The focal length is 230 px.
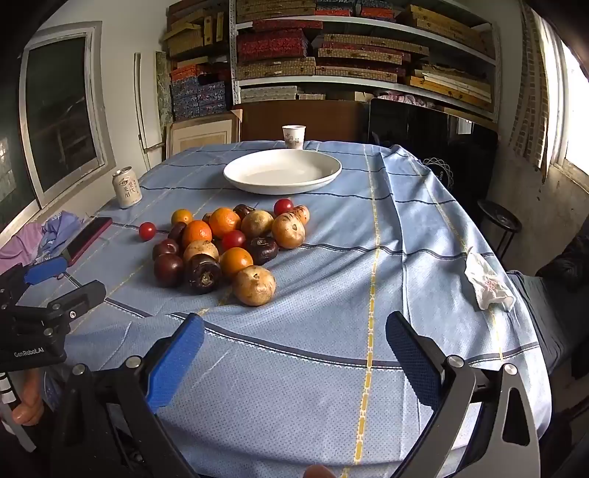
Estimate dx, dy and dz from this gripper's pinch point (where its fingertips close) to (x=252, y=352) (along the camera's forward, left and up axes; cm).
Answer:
(4.3, 3.7, -4.8)

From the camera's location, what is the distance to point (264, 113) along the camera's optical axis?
1.328 meters

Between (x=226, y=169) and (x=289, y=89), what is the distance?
1.212m

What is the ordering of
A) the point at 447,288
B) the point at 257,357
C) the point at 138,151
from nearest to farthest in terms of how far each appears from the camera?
the point at 257,357
the point at 447,288
the point at 138,151

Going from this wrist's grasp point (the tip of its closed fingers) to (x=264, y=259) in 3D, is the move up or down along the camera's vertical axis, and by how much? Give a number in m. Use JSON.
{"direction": "up", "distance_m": 0.027}

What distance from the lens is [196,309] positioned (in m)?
0.204

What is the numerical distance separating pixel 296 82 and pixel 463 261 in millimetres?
1545

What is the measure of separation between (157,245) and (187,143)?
1548 millimetres

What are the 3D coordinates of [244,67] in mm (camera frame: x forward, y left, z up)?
(1132, 346, 1238)

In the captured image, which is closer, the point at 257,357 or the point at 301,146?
the point at 257,357

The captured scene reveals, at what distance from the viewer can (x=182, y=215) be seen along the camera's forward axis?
1.064ft

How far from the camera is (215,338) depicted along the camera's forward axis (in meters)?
0.178

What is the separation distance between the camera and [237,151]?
708mm

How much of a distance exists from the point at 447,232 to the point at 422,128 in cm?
119.8

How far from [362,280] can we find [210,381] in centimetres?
18.7

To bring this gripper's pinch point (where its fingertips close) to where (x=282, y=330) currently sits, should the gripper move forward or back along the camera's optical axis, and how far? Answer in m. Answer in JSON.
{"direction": "forward", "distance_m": 0.068}

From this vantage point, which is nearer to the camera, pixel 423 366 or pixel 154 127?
pixel 423 366

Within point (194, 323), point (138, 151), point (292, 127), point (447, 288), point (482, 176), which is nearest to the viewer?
point (194, 323)

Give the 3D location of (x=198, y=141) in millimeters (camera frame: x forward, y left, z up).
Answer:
(1410, 713, 805)

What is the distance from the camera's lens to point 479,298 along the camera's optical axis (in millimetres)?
205

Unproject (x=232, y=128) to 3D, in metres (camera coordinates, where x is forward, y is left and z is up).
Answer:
(1.357, 0.441, 0.841)

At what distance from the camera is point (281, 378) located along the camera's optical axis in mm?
157

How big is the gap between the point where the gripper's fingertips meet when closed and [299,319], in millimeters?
85

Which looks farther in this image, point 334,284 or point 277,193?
point 277,193

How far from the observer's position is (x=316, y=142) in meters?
0.736

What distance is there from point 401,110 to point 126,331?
1.528 m

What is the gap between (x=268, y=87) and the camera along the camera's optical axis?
1.251 meters
